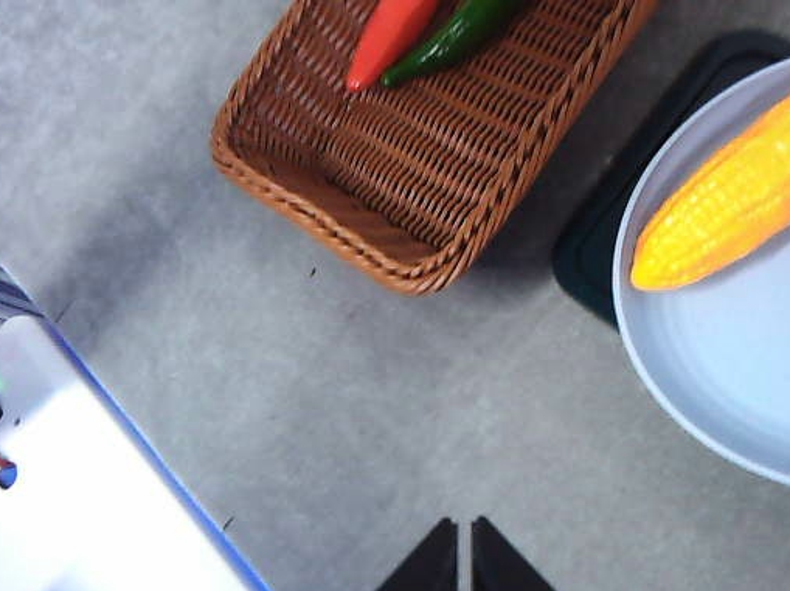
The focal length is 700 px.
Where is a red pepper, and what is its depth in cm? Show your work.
Location: (387, 39)
Edges: (364, 28), (404, 52)
Size in pixels = sqrt((404 - 364)^2 + (52 - 28)^2) = 47 px
Physical size: about 2.7 cm
Depth = focal length * physical size / size in pixels = 700 * 2.7 / 47 = 40.2 cm
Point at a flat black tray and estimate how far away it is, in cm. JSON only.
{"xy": [590, 233], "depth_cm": 36.1}
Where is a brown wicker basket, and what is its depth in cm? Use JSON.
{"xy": [418, 154], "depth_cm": 40.6}
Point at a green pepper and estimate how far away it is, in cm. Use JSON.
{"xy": [457, 33], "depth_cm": 39.0}
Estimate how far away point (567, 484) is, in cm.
33.9
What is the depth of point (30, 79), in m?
0.59
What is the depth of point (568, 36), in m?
0.39
